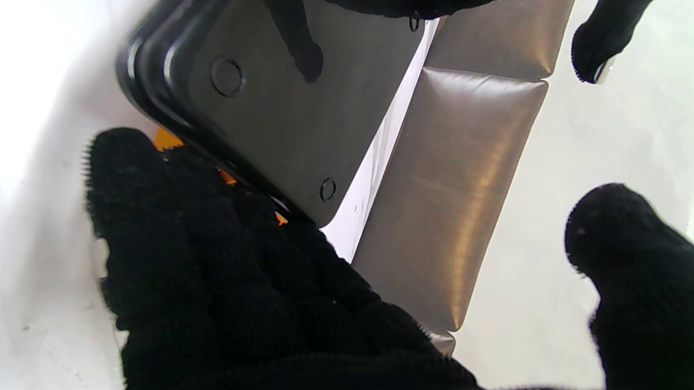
- the spot at pixel (535, 18) vs the spot at pixel (451, 345) closest: spot at pixel (451, 345)
- the spot at pixel (692, 140) camera depth (cm): 35.8
- line length the spot at pixel (535, 18) to the spot at pixel (53, 294) (cm): 63.8
- farther from lens, the spot at pixel (49, 72) or the spot at pixel (678, 52): spot at pixel (678, 52)
- depth gap the spot at pixel (53, 294) vs the spot at pixel (234, 110) (cm): 4.8
